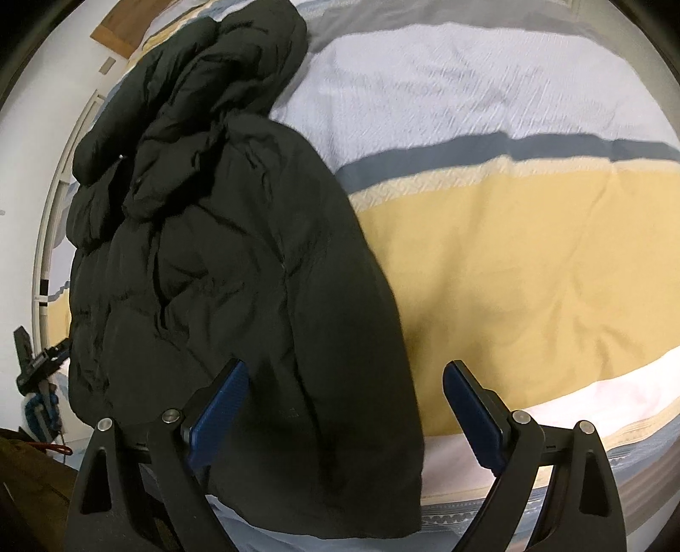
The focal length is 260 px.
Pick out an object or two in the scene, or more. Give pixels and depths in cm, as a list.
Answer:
- bed (510,238): 13.5 cm

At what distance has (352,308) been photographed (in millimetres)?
121

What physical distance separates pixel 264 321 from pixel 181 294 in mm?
76

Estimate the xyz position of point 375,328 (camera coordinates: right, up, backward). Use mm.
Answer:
(13, -17, -120)

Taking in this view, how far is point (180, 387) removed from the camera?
140mm

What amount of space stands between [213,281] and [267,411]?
0.09 meters

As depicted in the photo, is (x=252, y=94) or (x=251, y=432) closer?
(x=251, y=432)

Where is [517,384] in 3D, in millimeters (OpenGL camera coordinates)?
(106, -58, -130)

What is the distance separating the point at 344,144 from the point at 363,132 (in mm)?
17

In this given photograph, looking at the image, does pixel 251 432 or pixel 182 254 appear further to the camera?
pixel 182 254

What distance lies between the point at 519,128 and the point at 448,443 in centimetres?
22.5

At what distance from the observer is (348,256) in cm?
12.4

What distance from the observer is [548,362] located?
12.4cm

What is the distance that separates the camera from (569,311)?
0.397 ft

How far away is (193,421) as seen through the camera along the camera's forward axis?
0.207 ft

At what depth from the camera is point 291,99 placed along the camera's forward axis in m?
0.20

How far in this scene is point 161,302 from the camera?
16.0 centimetres

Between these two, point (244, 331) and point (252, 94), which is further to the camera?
point (252, 94)
